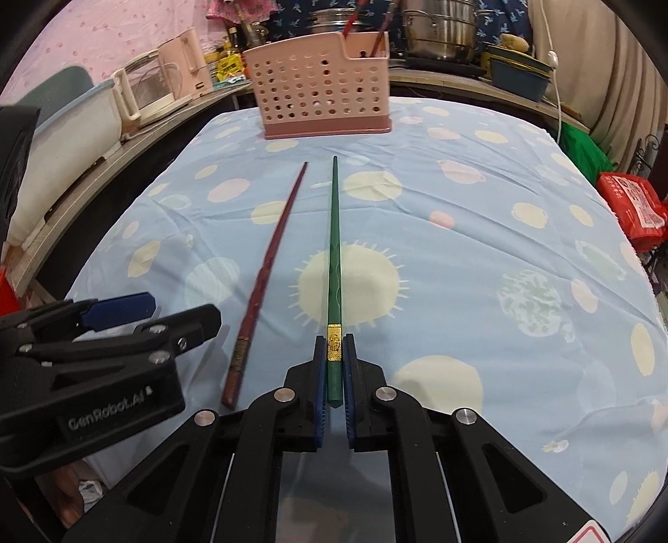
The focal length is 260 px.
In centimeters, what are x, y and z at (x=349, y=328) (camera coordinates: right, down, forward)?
(0.7, 2.5, 13.8)

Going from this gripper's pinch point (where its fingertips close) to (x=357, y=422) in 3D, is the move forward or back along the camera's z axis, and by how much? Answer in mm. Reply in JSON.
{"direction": "back", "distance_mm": 61}

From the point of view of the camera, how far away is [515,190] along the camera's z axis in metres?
0.199

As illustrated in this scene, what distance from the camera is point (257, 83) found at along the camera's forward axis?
0.872ft

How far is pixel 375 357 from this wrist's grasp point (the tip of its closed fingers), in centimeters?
1.9

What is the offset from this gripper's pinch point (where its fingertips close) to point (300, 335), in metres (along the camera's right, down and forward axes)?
(-0.020, -0.007, 0.009)

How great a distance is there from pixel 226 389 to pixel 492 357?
0.140 m

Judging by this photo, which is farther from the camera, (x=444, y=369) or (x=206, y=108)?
(x=206, y=108)

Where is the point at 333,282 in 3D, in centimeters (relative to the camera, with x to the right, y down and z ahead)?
(-0.1, 0.1, 14.7)

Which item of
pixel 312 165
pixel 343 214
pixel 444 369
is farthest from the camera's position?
pixel 312 165

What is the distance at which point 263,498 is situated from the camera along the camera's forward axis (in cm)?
3.9

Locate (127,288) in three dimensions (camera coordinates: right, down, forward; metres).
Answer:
(-0.190, 0.007, 0.180)

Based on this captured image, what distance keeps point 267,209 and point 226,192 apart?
7.3cm

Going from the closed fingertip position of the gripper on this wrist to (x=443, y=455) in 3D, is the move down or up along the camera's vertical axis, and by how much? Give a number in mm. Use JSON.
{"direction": "down", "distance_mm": 18}

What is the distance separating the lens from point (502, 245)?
16.0cm

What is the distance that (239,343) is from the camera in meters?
0.136

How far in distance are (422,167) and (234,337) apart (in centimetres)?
22.3

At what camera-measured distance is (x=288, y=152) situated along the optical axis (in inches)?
11.16

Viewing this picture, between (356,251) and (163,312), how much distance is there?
0.147 meters

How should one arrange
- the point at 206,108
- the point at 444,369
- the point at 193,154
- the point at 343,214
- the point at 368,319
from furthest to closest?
the point at 206,108 → the point at 193,154 → the point at 343,214 → the point at 368,319 → the point at 444,369

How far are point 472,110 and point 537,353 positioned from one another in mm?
476

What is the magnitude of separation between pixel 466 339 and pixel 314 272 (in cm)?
10.0

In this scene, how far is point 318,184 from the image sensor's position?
0.228 m

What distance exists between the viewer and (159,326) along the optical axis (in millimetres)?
88

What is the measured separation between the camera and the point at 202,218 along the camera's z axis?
0.730 feet

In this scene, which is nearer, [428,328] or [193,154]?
[428,328]

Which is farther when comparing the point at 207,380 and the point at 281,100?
the point at 281,100
